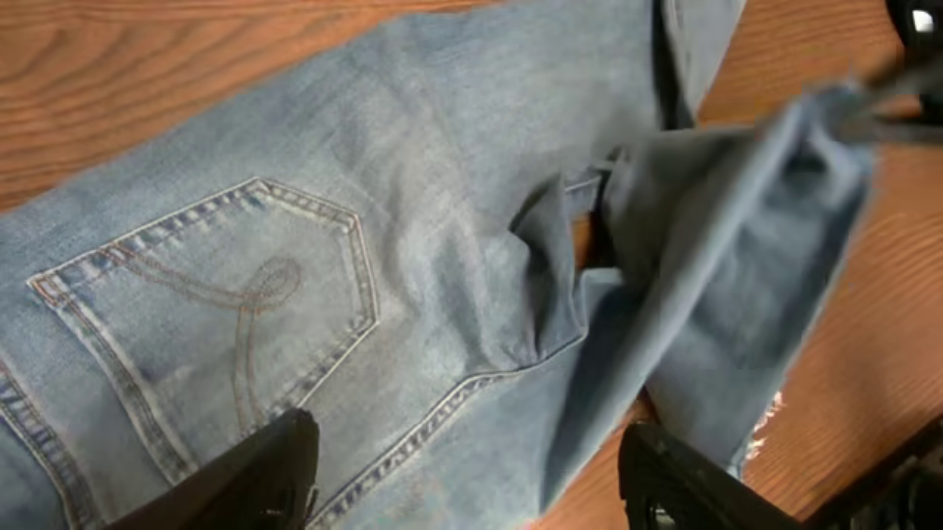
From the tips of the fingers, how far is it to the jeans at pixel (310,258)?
around 21.7cm
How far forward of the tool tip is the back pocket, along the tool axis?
around 15.6cm
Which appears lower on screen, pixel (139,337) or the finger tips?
the finger tips
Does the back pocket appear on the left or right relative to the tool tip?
left
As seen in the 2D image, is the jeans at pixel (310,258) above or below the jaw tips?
above
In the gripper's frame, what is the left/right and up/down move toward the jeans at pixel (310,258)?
9.9cm left / 4.8cm down
